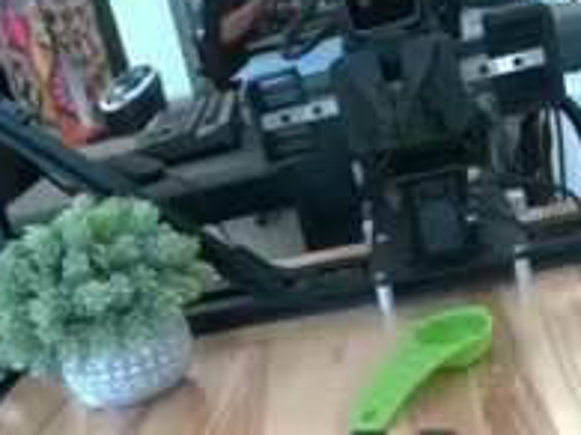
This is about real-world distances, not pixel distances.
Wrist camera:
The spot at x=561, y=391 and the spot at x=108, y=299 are 29 centimeters apart.
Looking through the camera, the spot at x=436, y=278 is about 66 centimeters away.
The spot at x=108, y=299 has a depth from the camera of 62 centimeters.
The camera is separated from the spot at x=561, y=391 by 49 centimeters.
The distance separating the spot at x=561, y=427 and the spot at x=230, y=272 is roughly 36 centimeters.
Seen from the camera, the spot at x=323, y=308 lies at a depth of 68 centimeters.
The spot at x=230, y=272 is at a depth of 76 centimeters.
